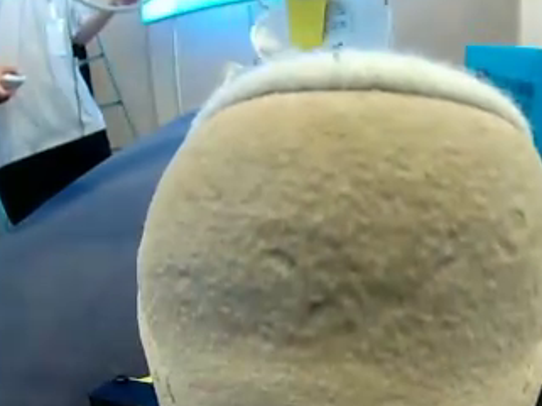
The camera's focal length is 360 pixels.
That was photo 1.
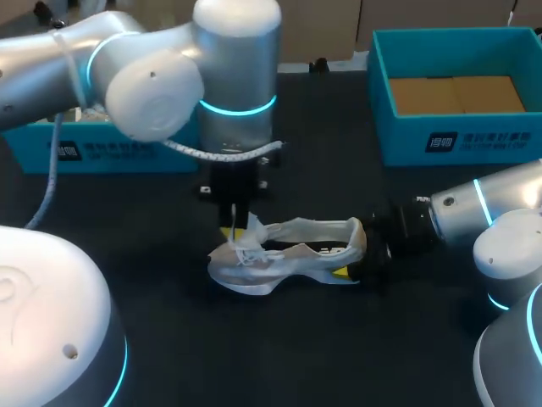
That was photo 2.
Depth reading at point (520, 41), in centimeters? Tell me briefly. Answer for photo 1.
The camera is 122.8 centimeters from point (520, 41).
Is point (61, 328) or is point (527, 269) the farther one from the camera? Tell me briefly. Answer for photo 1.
Point (61, 328) is farther.
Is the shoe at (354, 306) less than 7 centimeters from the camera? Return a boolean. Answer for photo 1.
true
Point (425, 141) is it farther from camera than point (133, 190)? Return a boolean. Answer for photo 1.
false
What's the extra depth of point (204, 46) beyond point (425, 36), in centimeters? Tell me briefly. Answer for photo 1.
About 24.5 centimeters further away.
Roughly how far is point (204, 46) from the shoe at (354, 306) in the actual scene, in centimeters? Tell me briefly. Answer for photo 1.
About 200.0 centimeters.
